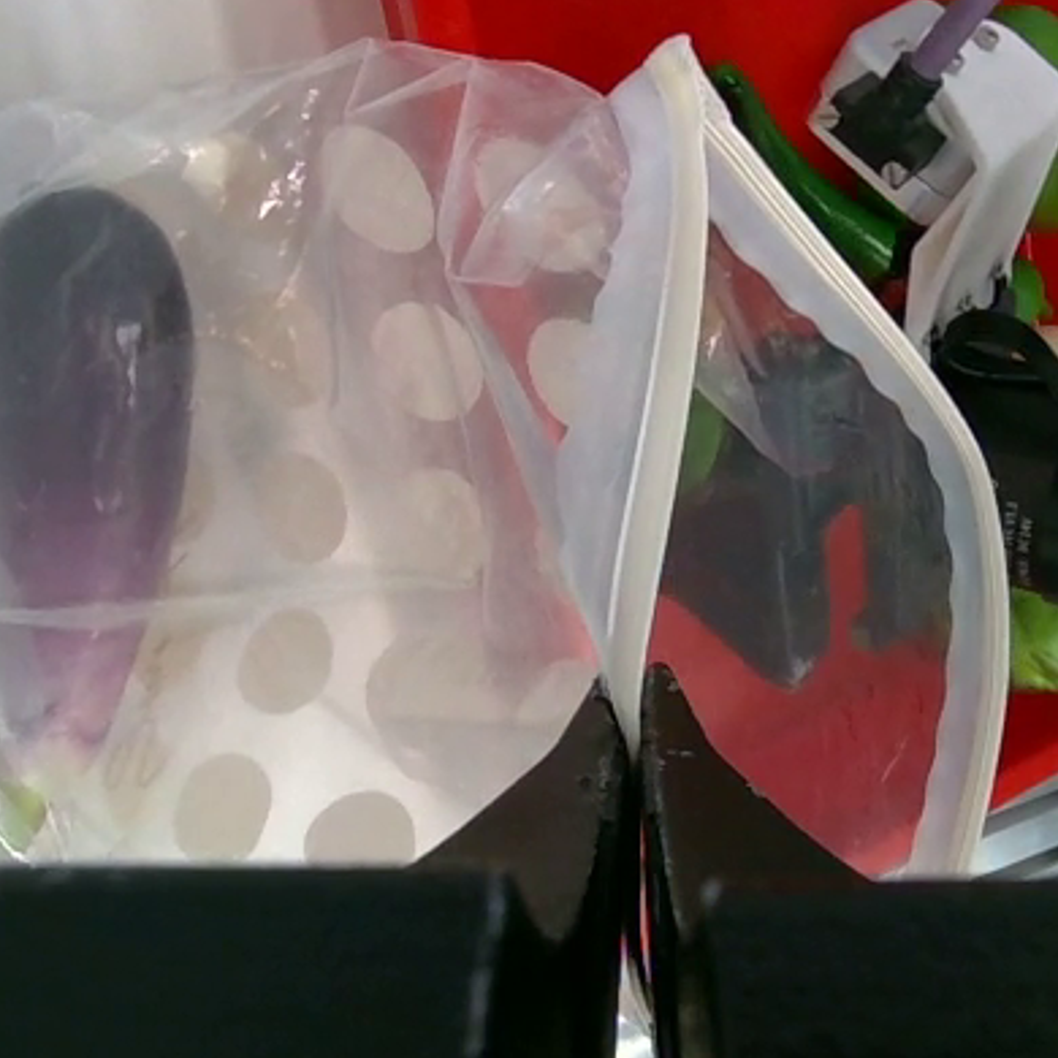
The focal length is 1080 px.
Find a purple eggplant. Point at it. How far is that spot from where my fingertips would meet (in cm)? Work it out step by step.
Where the fingertips would meet: pixel (622, 676), depth ≈ 14.9 cm
Purple eggplant: pixel (80, 440), depth ≈ 27.1 cm
Ahead = object depth - fingertip depth = 27.1 - 14.9 = 12.2 cm
Right of the fingertips ≈ -13.9 cm
Down from the fingertips ≈ -4.5 cm
Straight-line distance = sqrt(ahead^2 + right^2 + down^2) = sqrt(12.2^2 + (-13.9)^2 + (-4.5)^2) = 19.0 cm
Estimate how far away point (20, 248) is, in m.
0.265
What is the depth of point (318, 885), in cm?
3.6
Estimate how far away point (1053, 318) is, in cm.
43.7
